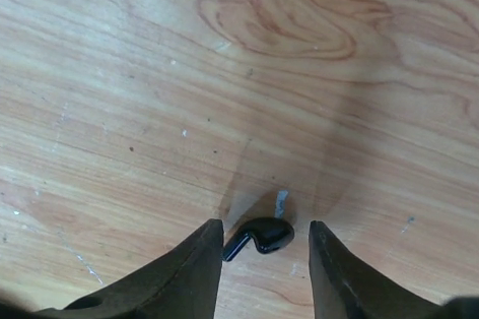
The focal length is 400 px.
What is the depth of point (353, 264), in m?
0.101
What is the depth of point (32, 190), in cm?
14.9
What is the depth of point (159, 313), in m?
0.073
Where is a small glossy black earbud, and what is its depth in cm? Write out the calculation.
Pixel: (272, 233)
Edges: (253, 220), (260, 252)
Apparent size = √((260 − 253)² + (252 − 220)²) = 33 px
True size ≈ 1.3 cm
Depth = focal length × true size / apparent size = 400 × 1.3 / 33 = 15.8 cm
